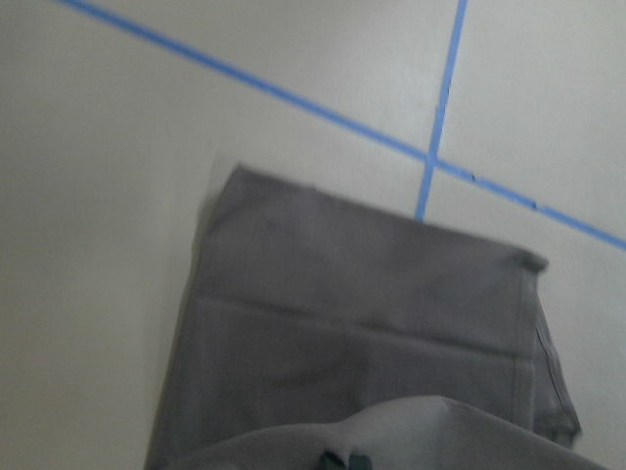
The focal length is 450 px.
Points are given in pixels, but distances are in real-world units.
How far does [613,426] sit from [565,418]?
63mm

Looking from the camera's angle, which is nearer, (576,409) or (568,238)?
(576,409)

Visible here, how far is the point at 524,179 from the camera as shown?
47.4cm

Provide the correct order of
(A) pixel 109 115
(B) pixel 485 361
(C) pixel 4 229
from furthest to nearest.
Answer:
(B) pixel 485 361 > (A) pixel 109 115 > (C) pixel 4 229

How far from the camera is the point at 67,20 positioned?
1.182 feet

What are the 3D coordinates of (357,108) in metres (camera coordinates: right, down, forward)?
(0.041, -0.122, 0.427)

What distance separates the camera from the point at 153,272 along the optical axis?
0.345 metres

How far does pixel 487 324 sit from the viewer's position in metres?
0.427

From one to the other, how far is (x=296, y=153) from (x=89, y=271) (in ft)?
0.627

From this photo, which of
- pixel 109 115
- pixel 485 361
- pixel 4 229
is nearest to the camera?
pixel 4 229

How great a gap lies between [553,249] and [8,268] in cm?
48.4

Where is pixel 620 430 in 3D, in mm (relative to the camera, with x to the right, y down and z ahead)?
(308, 193, 453)

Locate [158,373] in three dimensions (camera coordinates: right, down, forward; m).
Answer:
(-0.113, 0.099, 0.333)

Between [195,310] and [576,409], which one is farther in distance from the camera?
[576,409]

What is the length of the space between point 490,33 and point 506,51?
0.085ft

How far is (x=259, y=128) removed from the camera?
393 millimetres

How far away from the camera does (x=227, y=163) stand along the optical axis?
14.91 inches

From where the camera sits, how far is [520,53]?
1.665 feet

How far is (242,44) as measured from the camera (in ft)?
1.322

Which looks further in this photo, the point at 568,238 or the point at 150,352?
the point at 568,238

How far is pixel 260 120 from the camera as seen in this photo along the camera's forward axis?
0.394 meters

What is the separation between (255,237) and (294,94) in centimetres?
13.7

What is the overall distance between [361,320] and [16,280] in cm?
26.2
